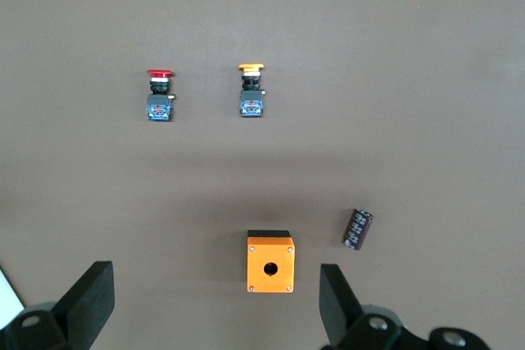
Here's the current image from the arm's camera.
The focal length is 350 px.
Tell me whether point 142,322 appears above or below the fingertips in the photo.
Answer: Below
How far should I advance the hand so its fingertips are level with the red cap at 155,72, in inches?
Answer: 15.2
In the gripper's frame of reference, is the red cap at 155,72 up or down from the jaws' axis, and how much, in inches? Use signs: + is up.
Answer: 4.9
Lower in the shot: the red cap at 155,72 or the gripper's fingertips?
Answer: The gripper's fingertips
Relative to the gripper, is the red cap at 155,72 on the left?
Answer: Yep
